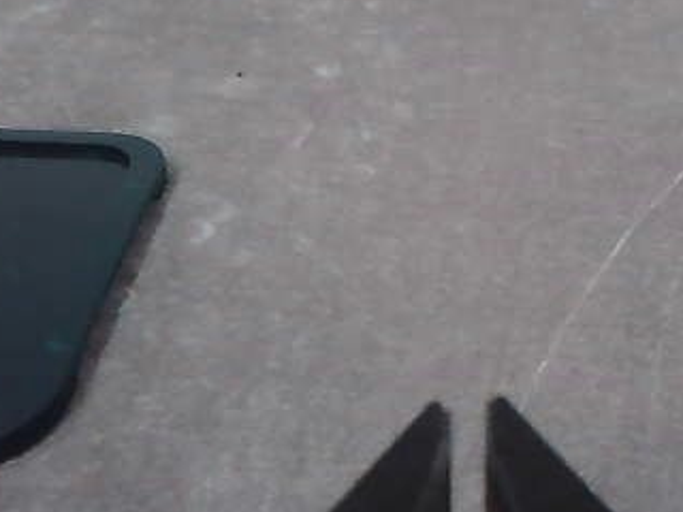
Tell me the distance from the viewpoint to the spot at (427, 30). Measure in m. Reply in plain English. Approximately 0.505 m.
depth from camera for the spot at (56, 84)
Measure in m. Reply in plain English. It's about 0.446 m away.
What is the depth value of the spot at (122, 152) (m)? Reply in plain English. The spot at (122, 152) sits about 0.386 m away.
Straight-line distance, the spot at (67, 342) to the spot at (649, 107) (m)? Reply in plain English. I get 0.282 m.
The spot at (250, 186) further away than the spot at (649, 107)? Return a boolean. false
